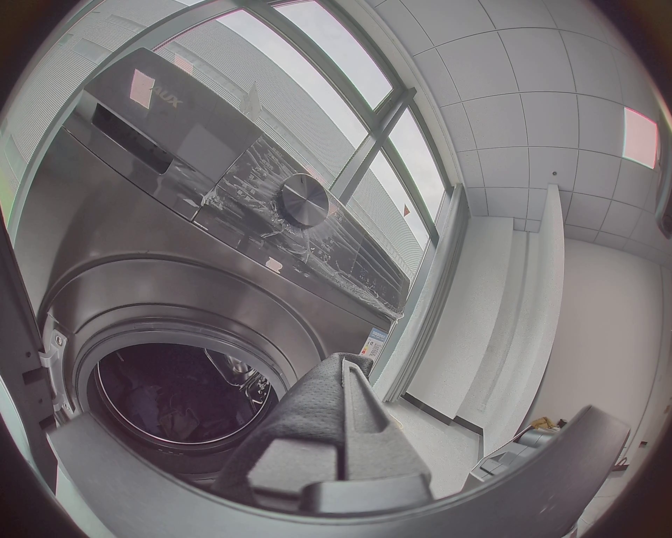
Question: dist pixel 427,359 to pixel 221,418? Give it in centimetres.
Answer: 234.2 centimeters.

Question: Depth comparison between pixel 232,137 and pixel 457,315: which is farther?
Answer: Pixel 457,315.

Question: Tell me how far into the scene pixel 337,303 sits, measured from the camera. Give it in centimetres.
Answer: 25.4 centimeters.

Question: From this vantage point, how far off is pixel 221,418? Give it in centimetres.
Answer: 28.3 centimeters.

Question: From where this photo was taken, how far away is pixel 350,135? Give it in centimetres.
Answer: 114.2 centimeters.

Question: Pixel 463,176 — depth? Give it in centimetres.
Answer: 197.8 centimeters.

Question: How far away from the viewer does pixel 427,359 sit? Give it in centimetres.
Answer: 198.6 centimeters.

